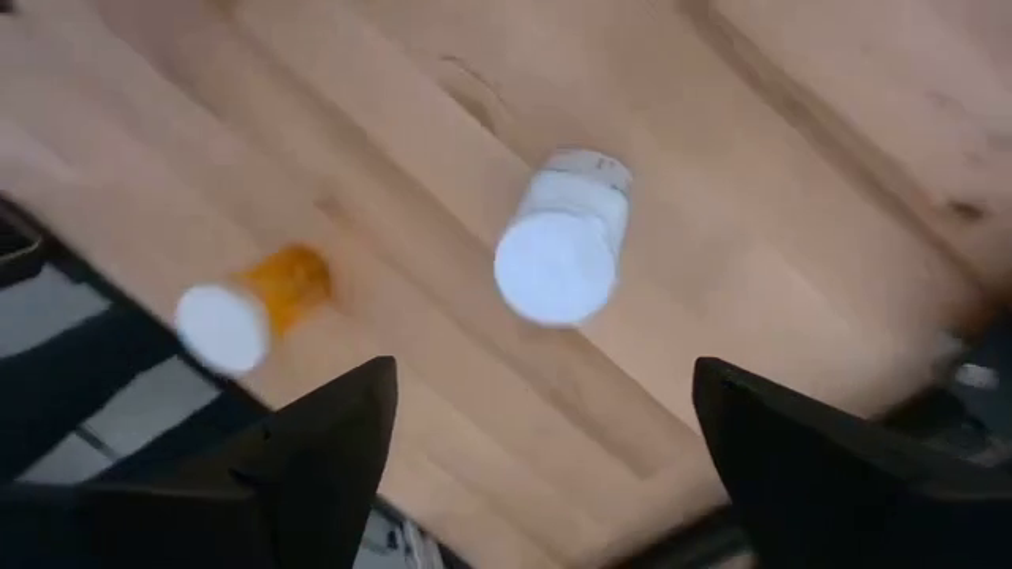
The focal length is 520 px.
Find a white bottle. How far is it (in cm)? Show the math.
Location: (560, 244)
Edges: (518, 212), (617, 262)
Size in the image = √((617 - 518)² + (262 - 212)²) = 111 px
Physical size ≈ 3.3 cm
Depth = focal length · physical size / size in the image = 520 · 3.3 / 111 = 15.5 cm
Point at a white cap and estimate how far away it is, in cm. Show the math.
Location: (223, 326)
Edges: (177, 306), (267, 352)
Size in the image = √((267 - 177)² + (352 - 306)²) = 101 px
Physical size ≈ 4.5 cm
Depth = focal length · physical size / size in the image = 520 · 4.5 / 101 = 23.2 cm
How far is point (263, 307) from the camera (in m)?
0.234
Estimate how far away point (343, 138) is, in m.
0.248
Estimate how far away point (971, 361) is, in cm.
19.7
